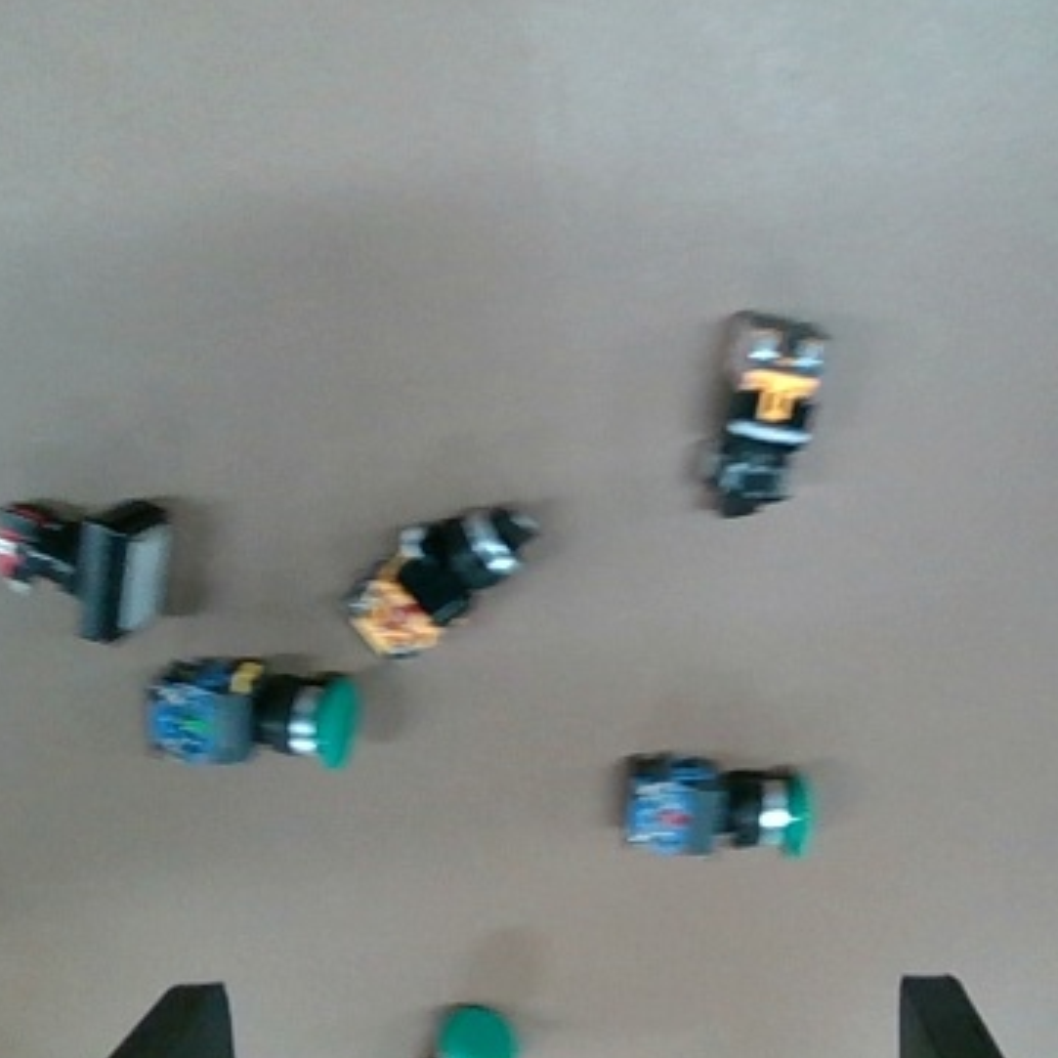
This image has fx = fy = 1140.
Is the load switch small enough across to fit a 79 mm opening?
Yes.
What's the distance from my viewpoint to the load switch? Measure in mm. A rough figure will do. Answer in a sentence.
The picture puts the load switch at a depth of 455 mm.
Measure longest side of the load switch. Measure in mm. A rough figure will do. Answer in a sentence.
The estimated length of the load switch is 83 mm.
